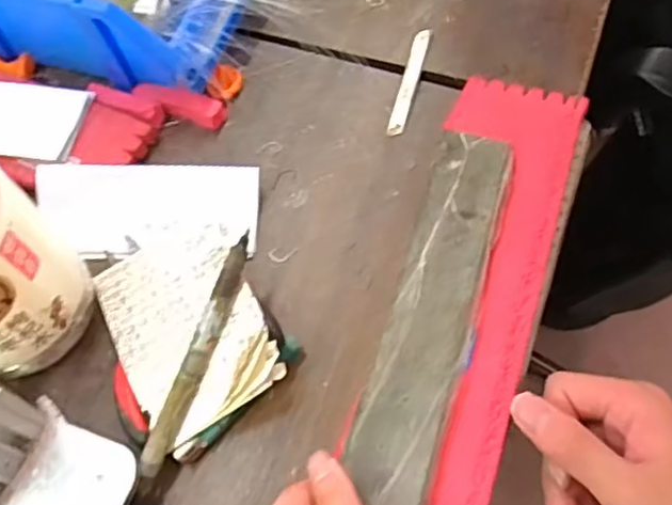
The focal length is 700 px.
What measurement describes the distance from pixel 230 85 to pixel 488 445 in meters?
0.26

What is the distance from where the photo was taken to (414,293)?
345mm

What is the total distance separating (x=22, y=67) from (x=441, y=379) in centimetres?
32.1

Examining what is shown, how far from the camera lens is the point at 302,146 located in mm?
413

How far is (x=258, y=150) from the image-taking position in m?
0.41

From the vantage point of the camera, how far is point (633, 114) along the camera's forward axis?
1.733ft

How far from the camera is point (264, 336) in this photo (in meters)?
0.33

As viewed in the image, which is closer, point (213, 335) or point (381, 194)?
point (213, 335)

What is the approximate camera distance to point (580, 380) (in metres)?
0.32

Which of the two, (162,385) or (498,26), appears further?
(498,26)

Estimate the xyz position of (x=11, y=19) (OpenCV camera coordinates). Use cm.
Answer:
(-19.3, -13.9, 42.5)

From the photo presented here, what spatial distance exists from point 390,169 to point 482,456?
0.17m

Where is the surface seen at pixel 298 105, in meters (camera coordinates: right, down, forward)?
(-0.023, -0.090, 0.429)

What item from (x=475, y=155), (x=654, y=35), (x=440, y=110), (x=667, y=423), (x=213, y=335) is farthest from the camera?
(x=654, y=35)

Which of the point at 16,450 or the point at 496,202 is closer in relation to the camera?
the point at 16,450

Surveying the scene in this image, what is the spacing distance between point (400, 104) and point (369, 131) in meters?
0.03

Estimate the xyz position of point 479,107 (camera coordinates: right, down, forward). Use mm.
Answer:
(83, -84, 398)

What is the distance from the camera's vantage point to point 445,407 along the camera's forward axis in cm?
31.9

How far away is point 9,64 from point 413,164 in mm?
260

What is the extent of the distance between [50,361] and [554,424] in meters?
0.24

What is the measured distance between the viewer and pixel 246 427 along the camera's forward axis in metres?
0.34

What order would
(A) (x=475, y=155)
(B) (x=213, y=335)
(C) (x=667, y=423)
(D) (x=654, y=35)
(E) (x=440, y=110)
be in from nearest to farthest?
(C) (x=667, y=423) < (B) (x=213, y=335) < (A) (x=475, y=155) < (E) (x=440, y=110) < (D) (x=654, y=35)

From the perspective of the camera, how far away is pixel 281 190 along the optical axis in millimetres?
399
